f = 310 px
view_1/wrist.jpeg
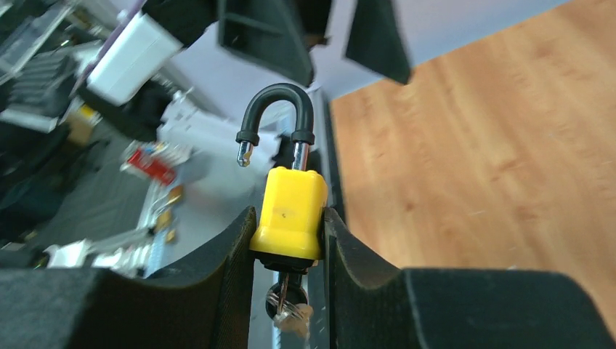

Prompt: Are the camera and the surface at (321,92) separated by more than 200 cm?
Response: no

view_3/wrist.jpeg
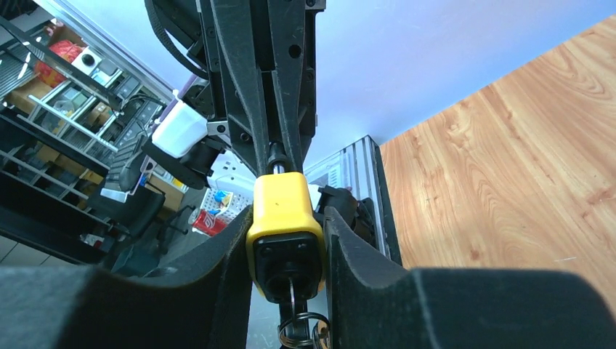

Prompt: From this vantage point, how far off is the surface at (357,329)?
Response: Roughly 6.3 cm.

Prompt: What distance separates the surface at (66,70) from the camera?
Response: The camera is 62.8 cm from the surface at (66,70).

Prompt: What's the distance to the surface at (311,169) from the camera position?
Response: It's roughly 91.5 cm from the lens.

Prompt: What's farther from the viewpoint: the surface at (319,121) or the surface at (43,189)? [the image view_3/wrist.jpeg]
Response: Farther: the surface at (43,189)

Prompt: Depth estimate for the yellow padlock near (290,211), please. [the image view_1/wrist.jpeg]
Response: Depth: 12.0 cm.

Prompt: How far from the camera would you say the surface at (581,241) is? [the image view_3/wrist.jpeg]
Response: 38.5 cm or so.

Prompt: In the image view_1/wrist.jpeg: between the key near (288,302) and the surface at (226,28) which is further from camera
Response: The surface at (226,28) is more distant.

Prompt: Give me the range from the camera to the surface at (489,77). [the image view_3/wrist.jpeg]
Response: 67.8 cm or so.

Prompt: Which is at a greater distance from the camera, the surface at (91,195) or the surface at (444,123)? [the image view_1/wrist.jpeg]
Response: Probably the surface at (91,195).

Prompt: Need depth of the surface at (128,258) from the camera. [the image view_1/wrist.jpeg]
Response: Roughly 83.1 cm from the viewpoint.

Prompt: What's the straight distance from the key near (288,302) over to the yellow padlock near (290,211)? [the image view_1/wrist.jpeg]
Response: Looks like 3.7 cm.

